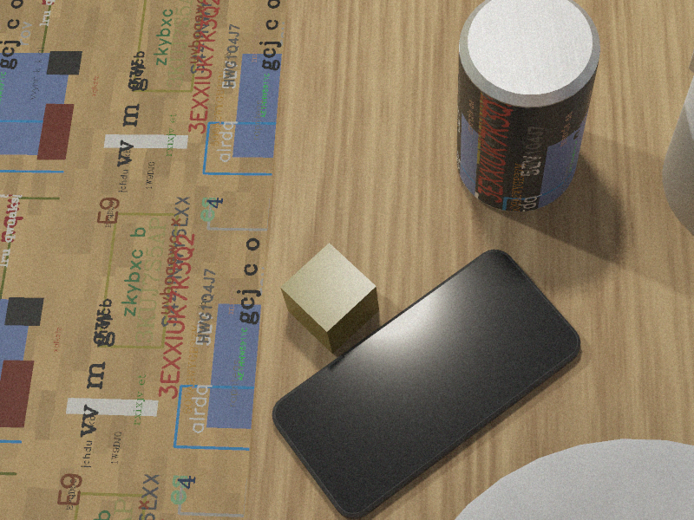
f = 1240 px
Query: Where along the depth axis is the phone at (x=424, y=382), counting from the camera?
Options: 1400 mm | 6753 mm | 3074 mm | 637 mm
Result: 637 mm
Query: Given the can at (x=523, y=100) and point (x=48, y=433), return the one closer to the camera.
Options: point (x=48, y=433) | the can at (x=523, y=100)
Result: the can at (x=523, y=100)
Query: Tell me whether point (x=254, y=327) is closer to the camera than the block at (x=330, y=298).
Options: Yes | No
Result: No
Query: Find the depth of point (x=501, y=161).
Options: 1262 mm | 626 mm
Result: 626 mm
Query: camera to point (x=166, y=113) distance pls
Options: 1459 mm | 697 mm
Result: 1459 mm
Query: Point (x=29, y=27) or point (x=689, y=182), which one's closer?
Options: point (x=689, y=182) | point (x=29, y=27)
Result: point (x=689, y=182)
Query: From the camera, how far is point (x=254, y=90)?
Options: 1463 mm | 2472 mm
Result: 1463 mm
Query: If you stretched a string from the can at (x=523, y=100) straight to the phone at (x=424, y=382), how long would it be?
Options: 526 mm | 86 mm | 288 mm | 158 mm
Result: 158 mm
